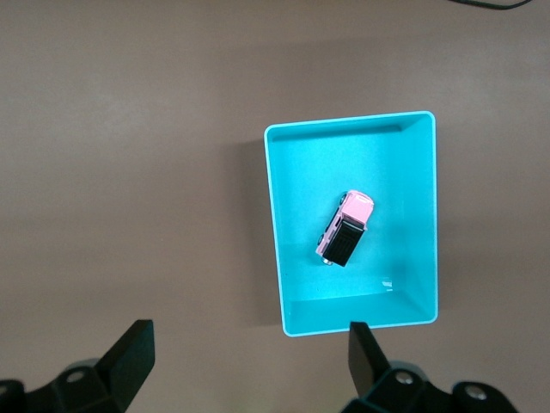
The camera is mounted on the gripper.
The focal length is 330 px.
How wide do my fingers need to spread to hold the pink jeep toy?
about 5.6 centimeters
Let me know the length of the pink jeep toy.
about 13.1 centimeters
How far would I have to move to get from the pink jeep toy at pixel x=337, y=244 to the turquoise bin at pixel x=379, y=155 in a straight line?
about 17.2 centimeters
